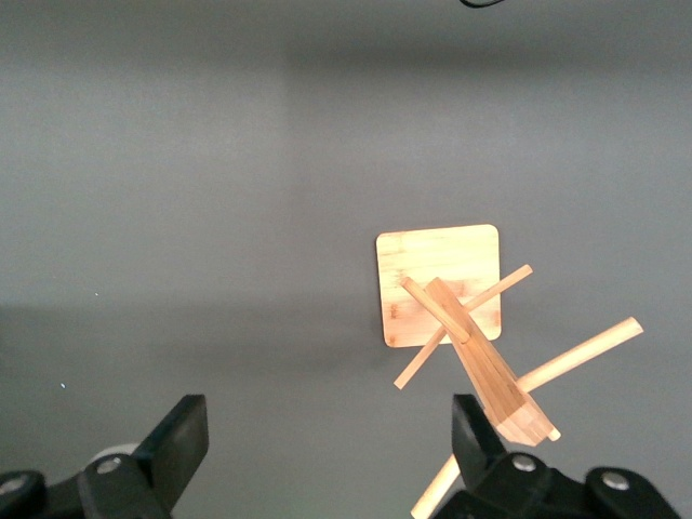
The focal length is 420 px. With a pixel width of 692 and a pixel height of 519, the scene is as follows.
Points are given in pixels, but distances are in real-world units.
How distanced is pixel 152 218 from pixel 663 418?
0.784m

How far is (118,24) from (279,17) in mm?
210

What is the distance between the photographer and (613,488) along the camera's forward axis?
0.304 feet

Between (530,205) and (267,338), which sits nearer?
(530,205)

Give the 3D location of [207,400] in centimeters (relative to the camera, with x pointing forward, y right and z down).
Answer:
(62.2, -21.2, 20.8)

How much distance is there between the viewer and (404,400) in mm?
612

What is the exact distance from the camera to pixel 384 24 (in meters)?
0.524

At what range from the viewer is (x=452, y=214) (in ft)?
1.843

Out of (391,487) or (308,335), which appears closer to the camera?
(308,335)

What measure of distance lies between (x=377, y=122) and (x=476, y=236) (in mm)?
197

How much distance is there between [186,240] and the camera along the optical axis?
0.580 meters

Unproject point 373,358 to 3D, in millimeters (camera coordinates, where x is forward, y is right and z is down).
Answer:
(602, 35, 140)

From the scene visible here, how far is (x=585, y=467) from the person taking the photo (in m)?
0.621

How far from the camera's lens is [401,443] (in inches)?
24.58

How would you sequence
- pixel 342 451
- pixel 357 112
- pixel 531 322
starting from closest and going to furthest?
pixel 357 112
pixel 531 322
pixel 342 451

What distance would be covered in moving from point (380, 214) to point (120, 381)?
0.457m

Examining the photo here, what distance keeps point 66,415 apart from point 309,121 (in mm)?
573

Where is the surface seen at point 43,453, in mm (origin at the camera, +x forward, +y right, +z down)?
(646, -476, 300)

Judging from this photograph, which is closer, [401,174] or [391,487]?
[401,174]

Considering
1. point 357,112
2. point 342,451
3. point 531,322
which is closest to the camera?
point 357,112

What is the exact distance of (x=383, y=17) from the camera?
20.57 inches

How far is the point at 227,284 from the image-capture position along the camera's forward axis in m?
0.589

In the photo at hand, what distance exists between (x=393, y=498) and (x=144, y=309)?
0.471 metres
